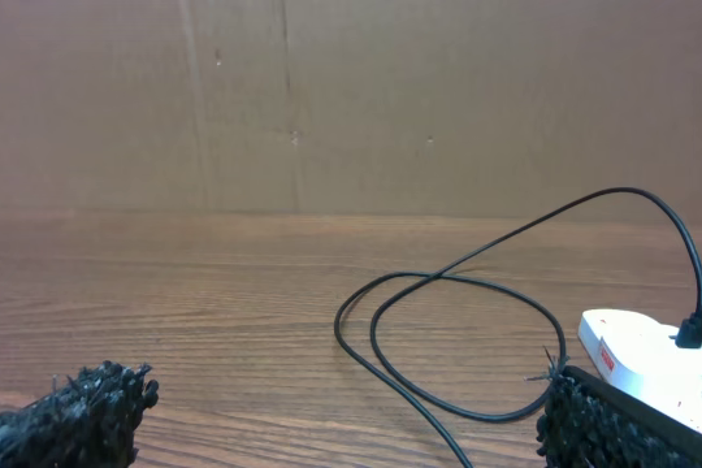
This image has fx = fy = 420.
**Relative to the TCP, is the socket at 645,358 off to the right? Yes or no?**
Yes

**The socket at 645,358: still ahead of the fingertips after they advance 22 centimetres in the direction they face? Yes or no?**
No

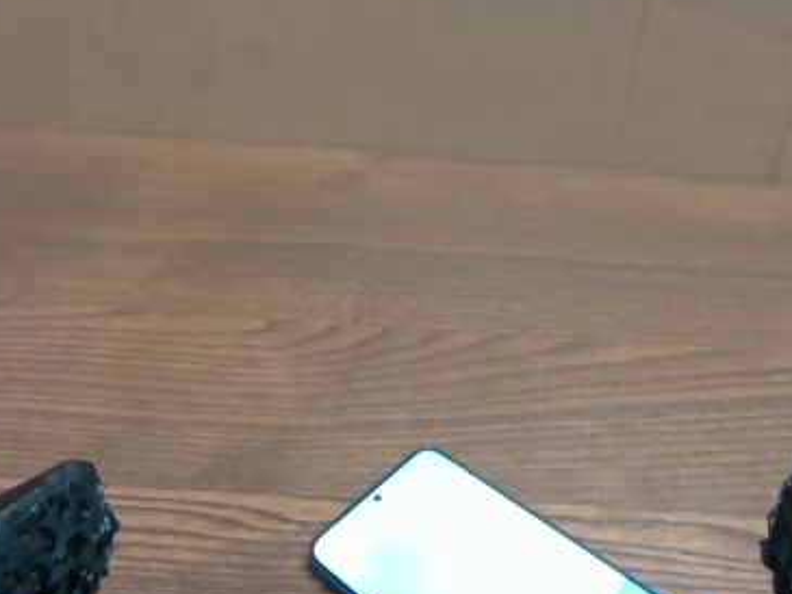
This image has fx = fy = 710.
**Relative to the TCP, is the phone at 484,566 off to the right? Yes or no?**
Yes

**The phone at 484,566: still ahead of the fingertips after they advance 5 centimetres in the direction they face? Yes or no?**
Yes

